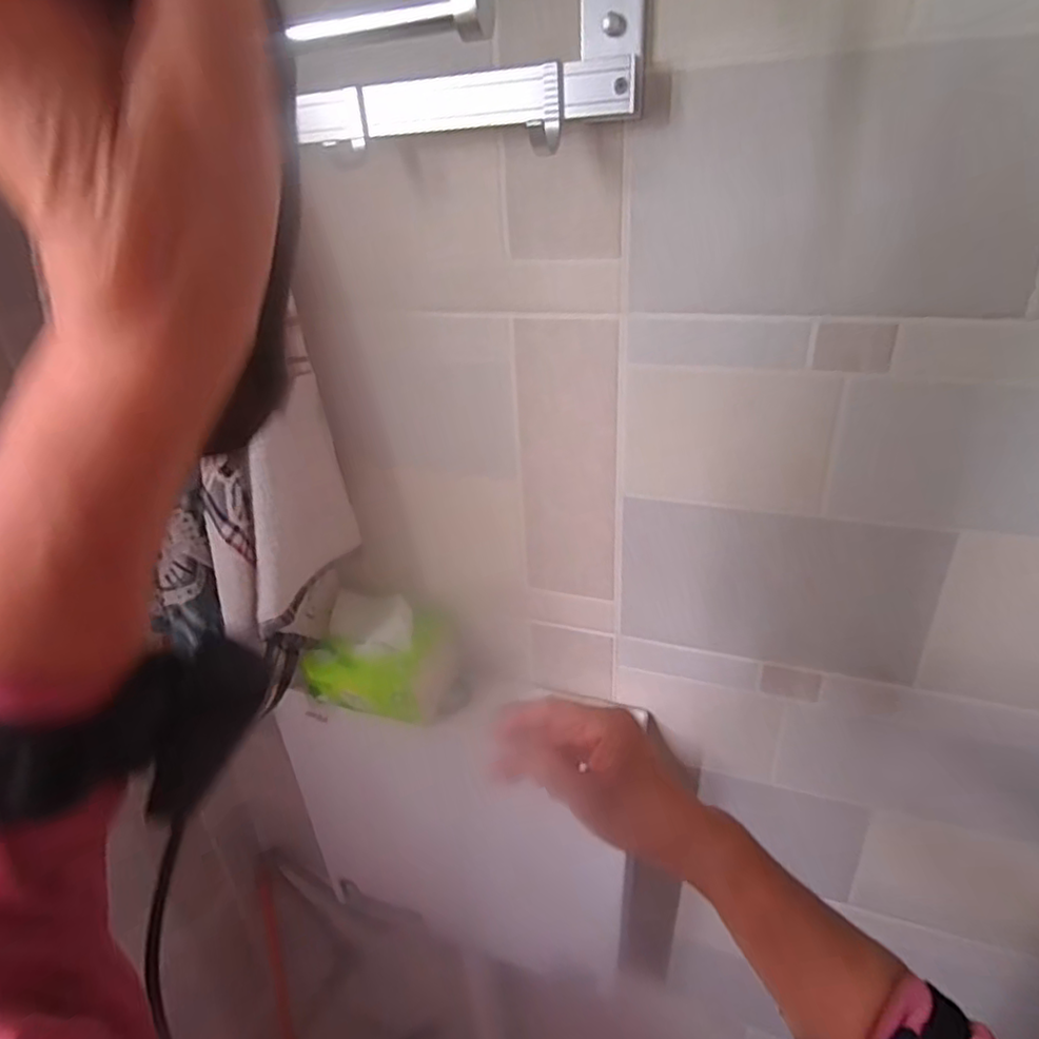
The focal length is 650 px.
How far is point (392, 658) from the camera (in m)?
0.616
